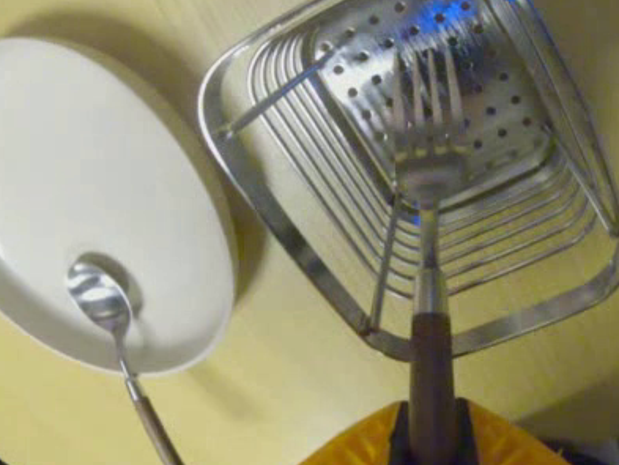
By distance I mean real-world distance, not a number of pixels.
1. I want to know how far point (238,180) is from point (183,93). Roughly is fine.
Around 5 cm
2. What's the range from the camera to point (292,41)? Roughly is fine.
Around 20 cm
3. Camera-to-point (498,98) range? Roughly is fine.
Around 18 cm
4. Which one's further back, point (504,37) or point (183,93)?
Point (183,93)
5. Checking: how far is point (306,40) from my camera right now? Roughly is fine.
Around 19 cm
